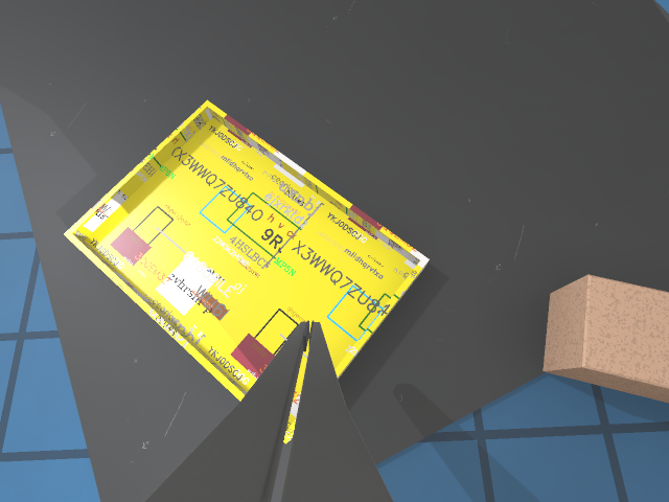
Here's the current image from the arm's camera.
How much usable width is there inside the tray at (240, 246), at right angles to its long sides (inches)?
4.0 inches
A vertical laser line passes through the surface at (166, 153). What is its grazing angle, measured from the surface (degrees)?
3 deg
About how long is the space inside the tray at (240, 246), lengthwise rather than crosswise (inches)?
5.9 inches
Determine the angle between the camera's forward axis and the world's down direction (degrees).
19 deg
